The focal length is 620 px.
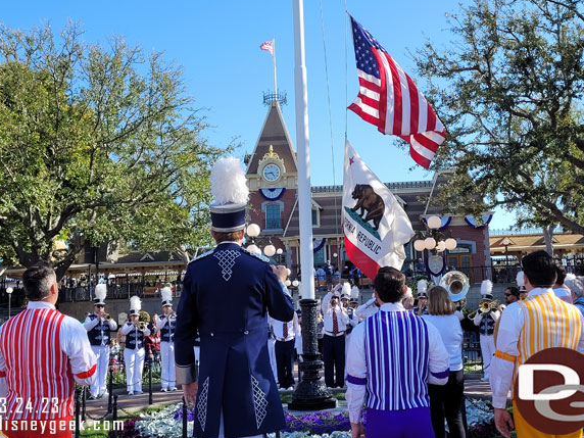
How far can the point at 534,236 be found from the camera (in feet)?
144

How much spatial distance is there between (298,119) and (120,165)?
15445 mm

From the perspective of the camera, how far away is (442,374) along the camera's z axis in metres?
4.34

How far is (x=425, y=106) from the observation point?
1080cm

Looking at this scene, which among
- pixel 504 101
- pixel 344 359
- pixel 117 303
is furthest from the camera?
pixel 117 303

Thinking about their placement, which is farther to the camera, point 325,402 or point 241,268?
point 325,402

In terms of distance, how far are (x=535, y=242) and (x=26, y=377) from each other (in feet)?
135

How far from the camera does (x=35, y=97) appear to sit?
21.8 m

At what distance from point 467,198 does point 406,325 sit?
63.2ft

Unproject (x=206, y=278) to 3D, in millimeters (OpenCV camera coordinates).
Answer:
(-563, 391, 4090)

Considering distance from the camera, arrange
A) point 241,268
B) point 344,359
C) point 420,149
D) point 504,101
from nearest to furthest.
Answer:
point 241,268 < point 420,149 < point 344,359 < point 504,101

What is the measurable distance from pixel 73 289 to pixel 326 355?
26.1m

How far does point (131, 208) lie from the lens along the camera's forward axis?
2371cm

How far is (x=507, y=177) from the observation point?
19621 millimetres

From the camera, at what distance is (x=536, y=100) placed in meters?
19.2

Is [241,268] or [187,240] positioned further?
[187,240]

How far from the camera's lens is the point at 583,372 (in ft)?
14.1

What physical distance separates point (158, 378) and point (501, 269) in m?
21.8

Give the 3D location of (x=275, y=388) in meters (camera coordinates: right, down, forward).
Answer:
(-0.11, 1.13, 4.11)

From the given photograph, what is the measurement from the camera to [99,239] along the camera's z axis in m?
22.8

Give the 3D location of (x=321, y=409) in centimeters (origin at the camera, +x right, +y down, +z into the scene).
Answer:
(45, 293, 947)

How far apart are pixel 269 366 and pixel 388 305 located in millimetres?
932
